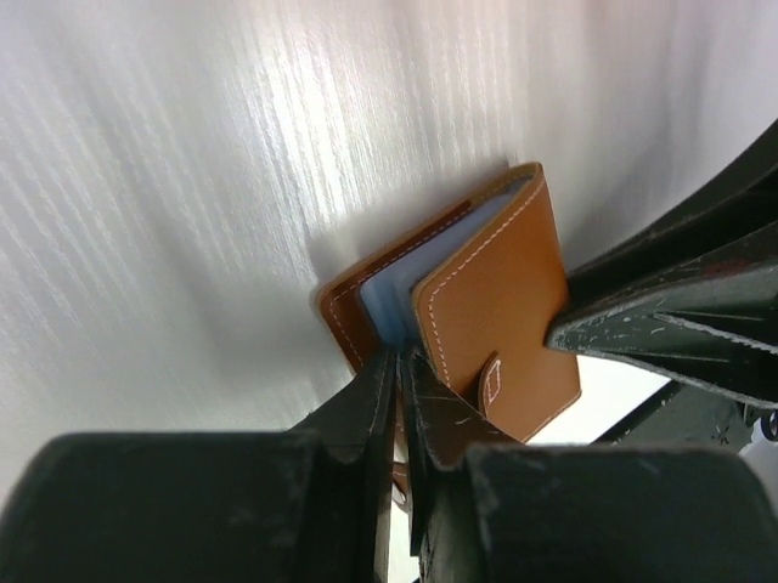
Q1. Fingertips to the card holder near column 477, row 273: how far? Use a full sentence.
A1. The distance separating the card holder near column 477, row 273 from the fingertips is 3.6 centimeters.

